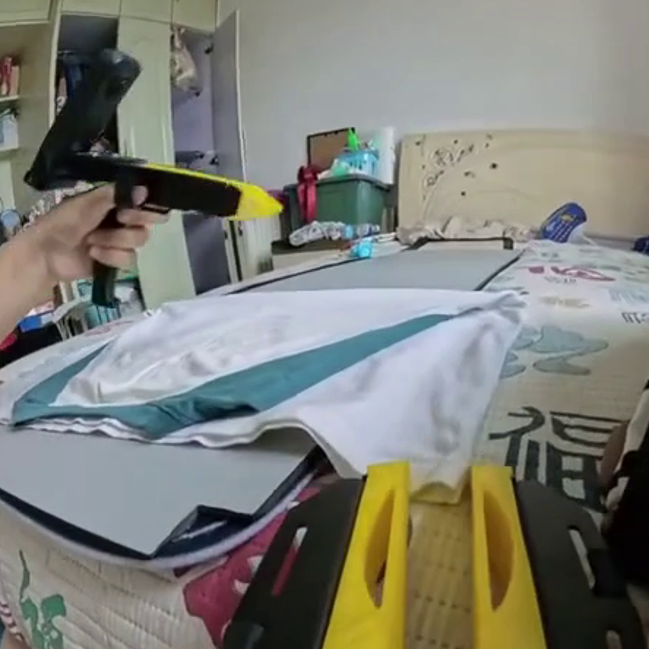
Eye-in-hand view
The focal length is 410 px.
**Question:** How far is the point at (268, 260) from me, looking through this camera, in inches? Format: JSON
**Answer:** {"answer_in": 111.2}

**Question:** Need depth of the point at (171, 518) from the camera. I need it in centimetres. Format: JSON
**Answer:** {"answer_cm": 15.9}

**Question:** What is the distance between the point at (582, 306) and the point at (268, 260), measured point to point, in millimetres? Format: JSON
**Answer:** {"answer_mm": 2484}

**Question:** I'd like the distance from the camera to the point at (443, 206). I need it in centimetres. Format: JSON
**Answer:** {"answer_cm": 245.9}

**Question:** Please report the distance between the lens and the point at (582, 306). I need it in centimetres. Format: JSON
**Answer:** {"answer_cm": 46.7}

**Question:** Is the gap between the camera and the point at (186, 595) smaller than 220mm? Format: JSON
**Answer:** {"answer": true}

